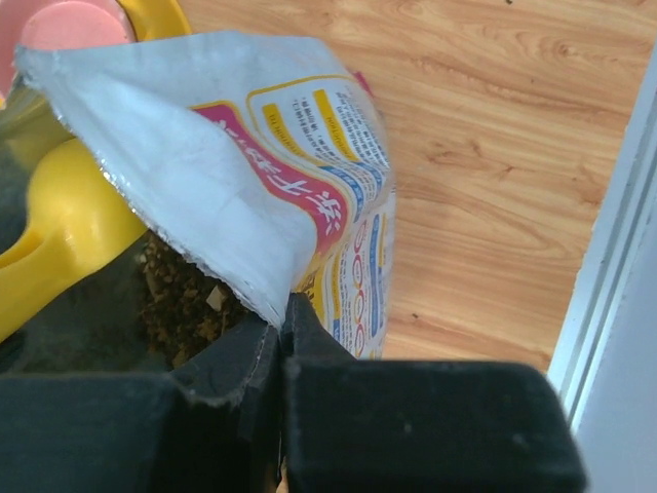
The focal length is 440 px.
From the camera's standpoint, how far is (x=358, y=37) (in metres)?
0.418

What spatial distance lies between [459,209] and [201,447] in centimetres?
42.6

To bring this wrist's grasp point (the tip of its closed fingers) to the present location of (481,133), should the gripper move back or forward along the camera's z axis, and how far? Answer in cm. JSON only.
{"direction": "forward", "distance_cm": 28.9}

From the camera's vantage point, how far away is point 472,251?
450mm

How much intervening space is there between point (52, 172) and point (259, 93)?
0.090 m

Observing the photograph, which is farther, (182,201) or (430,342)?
(430,342)

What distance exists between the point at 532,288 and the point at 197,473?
469 mm

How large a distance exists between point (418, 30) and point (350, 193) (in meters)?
0.310

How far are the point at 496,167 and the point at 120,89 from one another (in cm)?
38.4

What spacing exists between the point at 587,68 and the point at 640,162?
4.56 inches

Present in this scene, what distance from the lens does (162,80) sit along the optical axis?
0.532 ft

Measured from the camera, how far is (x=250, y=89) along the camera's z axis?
0.191 m

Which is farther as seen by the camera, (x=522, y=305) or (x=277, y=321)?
(x=522, y=305)

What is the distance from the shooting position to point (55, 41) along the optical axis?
0.374m

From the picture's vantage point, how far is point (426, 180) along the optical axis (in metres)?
0.438

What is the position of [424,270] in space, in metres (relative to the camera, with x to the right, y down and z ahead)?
(0.095, 0.024, 0.448)

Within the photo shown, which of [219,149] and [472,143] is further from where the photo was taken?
[472,143]

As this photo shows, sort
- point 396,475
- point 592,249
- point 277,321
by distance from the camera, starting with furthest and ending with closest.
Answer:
1. point 592,249
2. point 277,321
3. point 396,475

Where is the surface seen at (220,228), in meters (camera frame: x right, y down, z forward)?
(-0.031, -0.005, 0.124)

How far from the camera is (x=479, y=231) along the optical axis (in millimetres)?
448

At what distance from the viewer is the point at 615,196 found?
1.534 ft

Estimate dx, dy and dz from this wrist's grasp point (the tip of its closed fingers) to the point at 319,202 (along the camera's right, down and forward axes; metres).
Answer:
(0.011, -0.033, 0.013)

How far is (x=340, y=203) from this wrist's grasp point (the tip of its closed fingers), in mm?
46

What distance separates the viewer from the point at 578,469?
3.1 centimetres

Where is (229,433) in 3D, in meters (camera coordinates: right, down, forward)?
(-0.011, 0.021, 0.049)

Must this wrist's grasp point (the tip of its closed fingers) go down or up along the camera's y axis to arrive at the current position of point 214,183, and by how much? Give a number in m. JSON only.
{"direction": "up", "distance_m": 0.036}

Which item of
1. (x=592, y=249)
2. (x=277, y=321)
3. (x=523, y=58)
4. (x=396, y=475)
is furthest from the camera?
(x=592, y=249)
